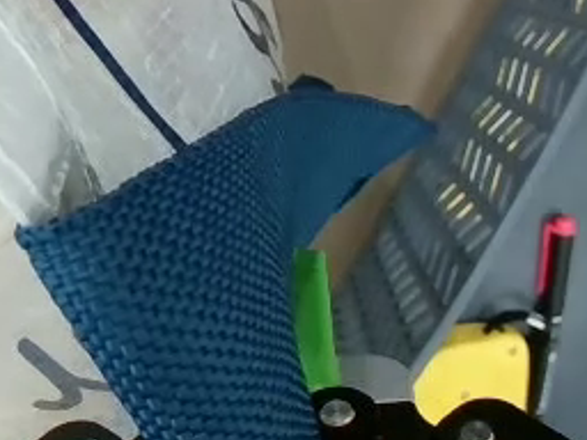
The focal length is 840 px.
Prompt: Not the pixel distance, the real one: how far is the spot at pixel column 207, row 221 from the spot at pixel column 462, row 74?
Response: About 27.5 centimetres.

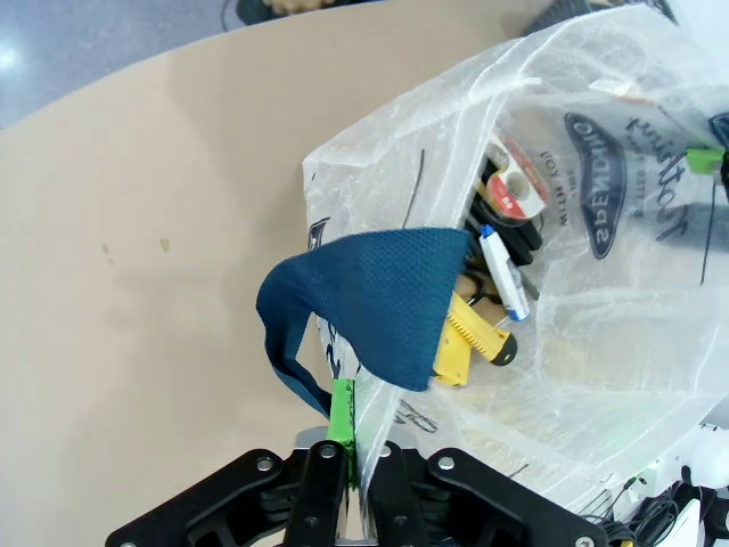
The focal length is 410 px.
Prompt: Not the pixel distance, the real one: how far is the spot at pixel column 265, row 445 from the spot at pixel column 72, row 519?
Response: About 23.7 centimetres.

